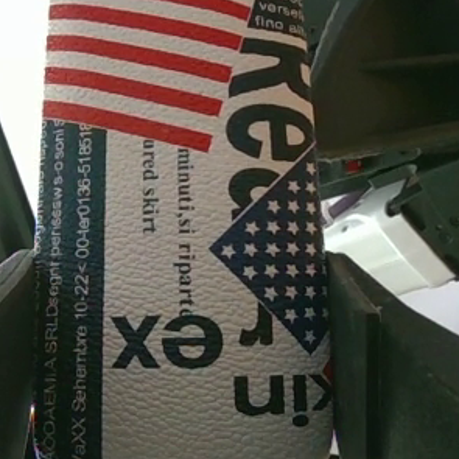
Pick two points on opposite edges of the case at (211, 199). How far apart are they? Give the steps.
Real size ≈ 5.7 cm
Opposite edges: (39, 199), (318, 199)
Apparent size = 318 − 39 = 279 px
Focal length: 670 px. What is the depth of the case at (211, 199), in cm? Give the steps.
Distance = focal length × real size ÷ apparent size = 670 × 5.7 ÷ 279 = 13.7 cm
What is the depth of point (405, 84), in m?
0.198
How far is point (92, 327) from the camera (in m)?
0.127
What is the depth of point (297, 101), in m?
0.141
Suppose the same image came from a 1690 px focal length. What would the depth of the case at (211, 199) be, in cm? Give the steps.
Distance = focal length × real size ÷ apparent size = 1690 × 5.7 ÷ 279 = 34.5 cm
